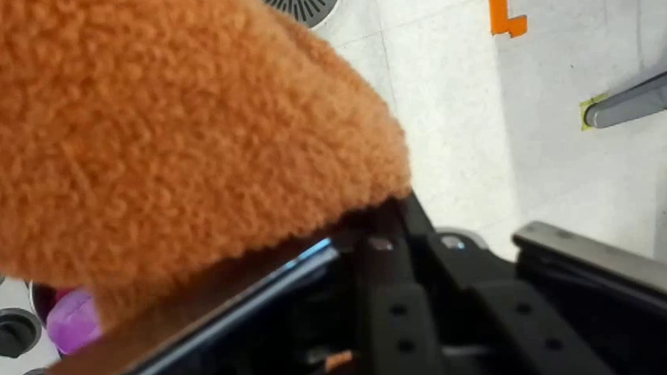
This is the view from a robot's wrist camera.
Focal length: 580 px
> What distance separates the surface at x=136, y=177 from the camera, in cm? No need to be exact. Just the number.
11
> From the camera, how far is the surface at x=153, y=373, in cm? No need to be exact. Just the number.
9
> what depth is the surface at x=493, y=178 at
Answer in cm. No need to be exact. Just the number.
162
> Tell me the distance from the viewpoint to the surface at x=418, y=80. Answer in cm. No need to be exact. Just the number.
141
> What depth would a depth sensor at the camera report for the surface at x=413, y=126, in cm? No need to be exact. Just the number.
146
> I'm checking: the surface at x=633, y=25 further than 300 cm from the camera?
nope
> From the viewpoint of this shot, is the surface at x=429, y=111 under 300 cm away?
yep
